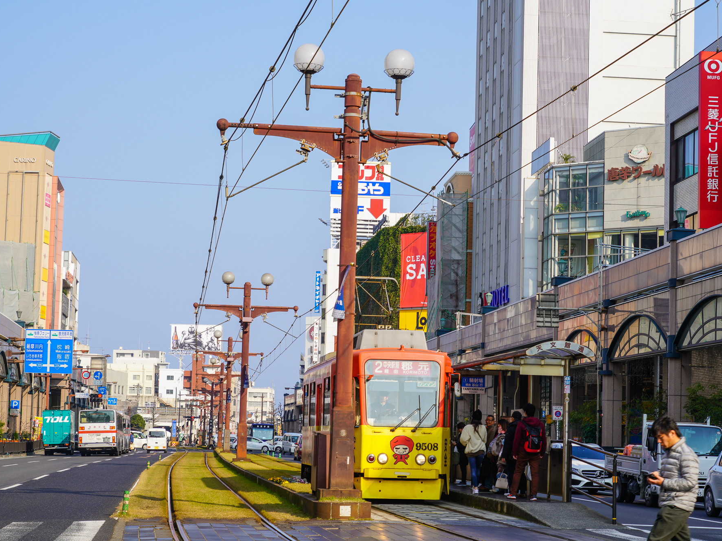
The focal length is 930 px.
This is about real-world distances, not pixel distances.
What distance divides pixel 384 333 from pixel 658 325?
14.3 m

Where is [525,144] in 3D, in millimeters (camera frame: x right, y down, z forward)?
(10068, -7718, 57051)

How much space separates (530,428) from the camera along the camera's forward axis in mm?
16677

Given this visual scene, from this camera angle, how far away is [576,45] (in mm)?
57754

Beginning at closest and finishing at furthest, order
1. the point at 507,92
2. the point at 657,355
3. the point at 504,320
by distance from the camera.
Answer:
the point at 657,355 < the point at 504,320 < the point at 507,92

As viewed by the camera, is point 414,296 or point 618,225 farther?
point 414,296

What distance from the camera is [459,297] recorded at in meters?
69.1

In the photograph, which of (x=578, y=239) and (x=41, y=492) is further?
(x=578, y=239)

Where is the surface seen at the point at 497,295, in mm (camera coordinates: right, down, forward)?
(8563, 1593, 58510)

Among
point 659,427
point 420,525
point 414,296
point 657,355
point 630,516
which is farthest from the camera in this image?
point 414,296

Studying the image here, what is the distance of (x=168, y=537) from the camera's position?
12.0 metres

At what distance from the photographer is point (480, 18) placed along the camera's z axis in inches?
2756

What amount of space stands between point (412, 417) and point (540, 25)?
44.0 meters

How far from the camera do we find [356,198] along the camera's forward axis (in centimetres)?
1576

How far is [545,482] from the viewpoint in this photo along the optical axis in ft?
60.0

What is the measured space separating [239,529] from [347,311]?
156 inches

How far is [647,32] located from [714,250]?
34.7 m

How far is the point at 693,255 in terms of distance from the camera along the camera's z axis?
28.6 meters

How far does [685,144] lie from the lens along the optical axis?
117ft

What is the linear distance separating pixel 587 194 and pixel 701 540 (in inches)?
1517

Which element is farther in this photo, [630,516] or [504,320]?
[504,320]

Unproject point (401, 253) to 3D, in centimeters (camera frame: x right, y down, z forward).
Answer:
(329, -138, 7477)

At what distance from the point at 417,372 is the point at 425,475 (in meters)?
2.04
